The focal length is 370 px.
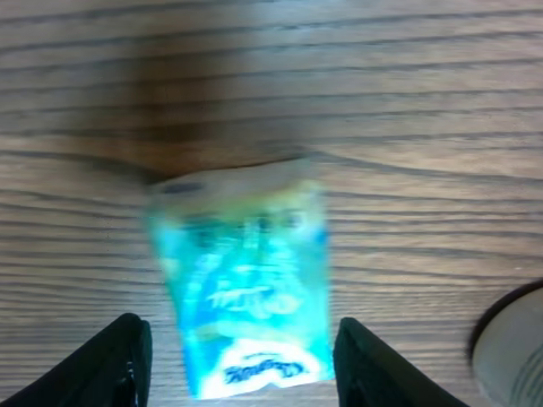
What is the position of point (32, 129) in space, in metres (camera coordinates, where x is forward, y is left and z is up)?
(0.107, 0.074, 0.023)

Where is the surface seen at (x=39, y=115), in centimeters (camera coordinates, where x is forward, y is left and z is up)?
(10.6, 7.1, 2.7)

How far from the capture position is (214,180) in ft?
0.355

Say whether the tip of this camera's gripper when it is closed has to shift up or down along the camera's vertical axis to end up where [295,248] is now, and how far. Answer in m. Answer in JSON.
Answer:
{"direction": "up", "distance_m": 0.021}

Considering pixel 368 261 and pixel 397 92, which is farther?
pixel 368 261

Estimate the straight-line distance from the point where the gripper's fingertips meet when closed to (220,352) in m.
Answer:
0.024

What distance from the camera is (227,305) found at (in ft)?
0.356

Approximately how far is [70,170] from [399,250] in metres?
0.121

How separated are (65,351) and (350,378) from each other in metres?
0.115

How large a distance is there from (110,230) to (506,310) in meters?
0.160

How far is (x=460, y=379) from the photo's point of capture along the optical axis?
0.579ft

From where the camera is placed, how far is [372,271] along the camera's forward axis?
14.6 centimetres

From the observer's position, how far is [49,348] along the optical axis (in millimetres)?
137

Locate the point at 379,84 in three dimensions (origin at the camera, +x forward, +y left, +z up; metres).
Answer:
(0.119, -0.034, 0.038)

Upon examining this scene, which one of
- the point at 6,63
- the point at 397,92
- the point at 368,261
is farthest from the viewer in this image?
the point at 368,261

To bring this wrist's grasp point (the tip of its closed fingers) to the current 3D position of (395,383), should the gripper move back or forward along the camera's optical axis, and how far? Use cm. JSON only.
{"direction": "back", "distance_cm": 3.1}

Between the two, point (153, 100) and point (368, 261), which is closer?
point (153, 100)

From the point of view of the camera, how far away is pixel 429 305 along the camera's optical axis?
0.157 metres

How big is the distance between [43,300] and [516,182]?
0.587 ft

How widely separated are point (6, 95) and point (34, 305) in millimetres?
76

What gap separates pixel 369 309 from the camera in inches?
6.02

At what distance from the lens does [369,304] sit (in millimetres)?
152

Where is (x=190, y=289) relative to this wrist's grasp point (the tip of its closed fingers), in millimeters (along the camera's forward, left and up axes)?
(11, 14, 9)

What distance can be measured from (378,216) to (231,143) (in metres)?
0.060

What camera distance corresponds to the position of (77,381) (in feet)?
0.192

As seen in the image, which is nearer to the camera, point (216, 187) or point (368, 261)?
point (216, 187)

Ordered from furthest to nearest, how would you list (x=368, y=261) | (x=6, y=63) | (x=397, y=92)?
(x=368, y=261), (x=397, y=92), (x=6, y=63)
